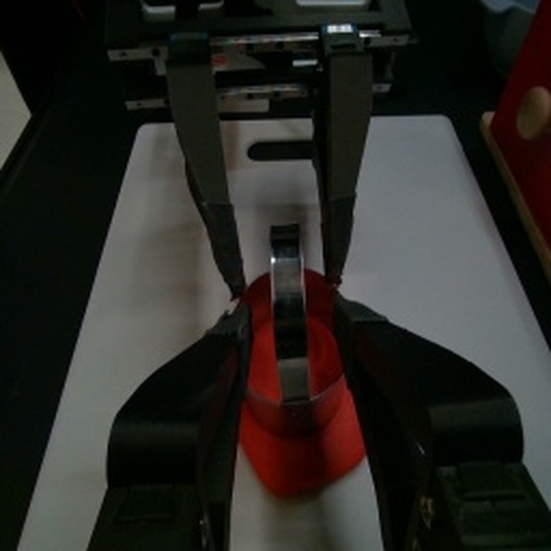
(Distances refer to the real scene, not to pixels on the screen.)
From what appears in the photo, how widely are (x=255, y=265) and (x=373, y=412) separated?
13.0 cm

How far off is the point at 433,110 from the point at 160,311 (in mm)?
278

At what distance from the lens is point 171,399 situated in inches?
3.10

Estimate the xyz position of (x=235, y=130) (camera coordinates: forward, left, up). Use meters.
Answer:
(0.302, 0.034, 0.098)

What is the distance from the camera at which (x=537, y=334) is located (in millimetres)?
199

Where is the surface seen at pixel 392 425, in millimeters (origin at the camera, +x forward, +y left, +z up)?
(110, -39, -37)

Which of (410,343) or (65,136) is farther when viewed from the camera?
(65,136)

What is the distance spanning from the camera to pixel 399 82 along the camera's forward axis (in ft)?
1.111

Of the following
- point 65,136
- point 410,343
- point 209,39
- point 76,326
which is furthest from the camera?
point 65,136

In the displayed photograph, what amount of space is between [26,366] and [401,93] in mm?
348

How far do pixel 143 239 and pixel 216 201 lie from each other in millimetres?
106

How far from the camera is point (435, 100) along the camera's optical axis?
32.3 cm

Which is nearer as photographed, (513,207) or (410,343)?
(410,343)

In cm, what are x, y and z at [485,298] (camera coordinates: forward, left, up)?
(21.2, -13.4, -1.0)

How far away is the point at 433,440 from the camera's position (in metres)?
0.070

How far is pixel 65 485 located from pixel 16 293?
0.363 feet

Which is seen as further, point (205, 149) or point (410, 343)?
point (205, 149)

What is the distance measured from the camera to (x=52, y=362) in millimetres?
195

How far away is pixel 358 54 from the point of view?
152 mm

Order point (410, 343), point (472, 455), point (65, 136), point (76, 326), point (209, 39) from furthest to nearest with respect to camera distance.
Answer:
1. point (65, 136)
2. point (76, 326)
3. point (209, 39)
4. point (410, 343)
5. point (472, 455)

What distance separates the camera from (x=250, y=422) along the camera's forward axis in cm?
16.9

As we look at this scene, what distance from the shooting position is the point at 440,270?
223 mm

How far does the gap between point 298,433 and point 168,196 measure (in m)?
0.172
